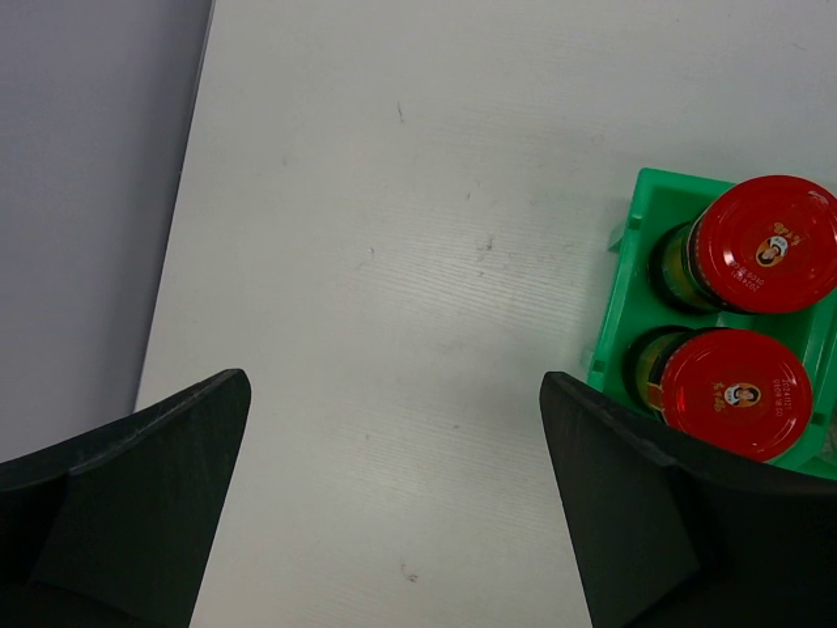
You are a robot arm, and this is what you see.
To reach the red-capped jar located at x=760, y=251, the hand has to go right.
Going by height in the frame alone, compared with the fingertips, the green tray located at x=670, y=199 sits higher.
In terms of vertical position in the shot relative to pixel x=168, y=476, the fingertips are further up.
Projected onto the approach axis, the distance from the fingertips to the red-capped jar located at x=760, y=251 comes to 9.7 cm.
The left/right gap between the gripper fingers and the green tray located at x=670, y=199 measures 16.0 cm to the right.
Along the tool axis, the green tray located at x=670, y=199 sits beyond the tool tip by 17.2 cm.
